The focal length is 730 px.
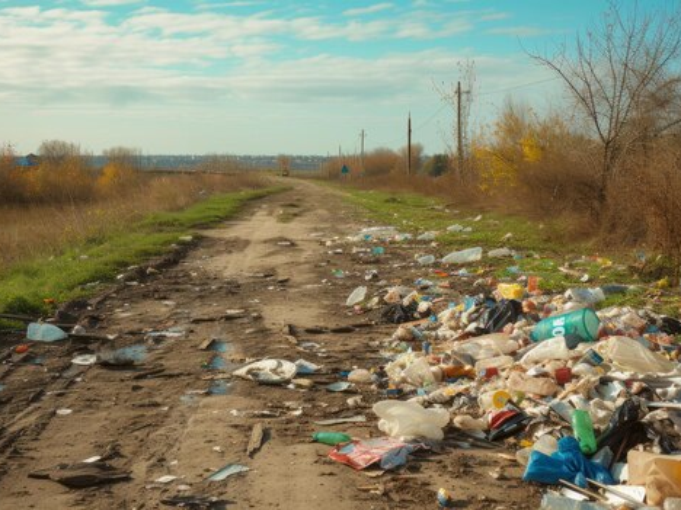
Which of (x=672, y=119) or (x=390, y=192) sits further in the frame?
(x=390, y=192)

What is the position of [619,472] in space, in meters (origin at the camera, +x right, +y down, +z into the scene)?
(1.41, 1.11, 3.72)

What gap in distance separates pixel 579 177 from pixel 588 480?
11342 millimetres

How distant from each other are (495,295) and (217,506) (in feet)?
17.2

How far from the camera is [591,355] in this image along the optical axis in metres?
5.10

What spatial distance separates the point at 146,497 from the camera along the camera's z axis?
3.52 metres

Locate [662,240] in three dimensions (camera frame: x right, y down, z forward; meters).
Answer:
(3.93, -0.18, 8.95)

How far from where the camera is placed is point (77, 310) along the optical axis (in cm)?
815

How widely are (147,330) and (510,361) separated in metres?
3.66

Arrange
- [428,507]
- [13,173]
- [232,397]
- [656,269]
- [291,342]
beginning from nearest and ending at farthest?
[428,507]
[232,397]
[291,342]
[656,269]
[13,173]

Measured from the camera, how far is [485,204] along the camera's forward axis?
22.5m

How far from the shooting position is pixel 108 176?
125 feet

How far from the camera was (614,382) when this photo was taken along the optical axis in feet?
15.3

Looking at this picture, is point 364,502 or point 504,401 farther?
point 504,401

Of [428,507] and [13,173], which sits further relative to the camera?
[13,173]

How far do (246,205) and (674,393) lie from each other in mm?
23334

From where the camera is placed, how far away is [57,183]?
32163 mm

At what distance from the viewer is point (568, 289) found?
7.96 metres

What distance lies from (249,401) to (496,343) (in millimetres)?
2179

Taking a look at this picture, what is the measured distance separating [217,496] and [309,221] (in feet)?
54.5

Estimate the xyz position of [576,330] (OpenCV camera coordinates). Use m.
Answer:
(1.84, 0.59, 5.69)

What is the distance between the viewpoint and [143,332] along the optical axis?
721cm

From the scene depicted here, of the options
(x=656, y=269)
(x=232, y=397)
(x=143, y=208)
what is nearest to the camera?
(x=232, y=397)
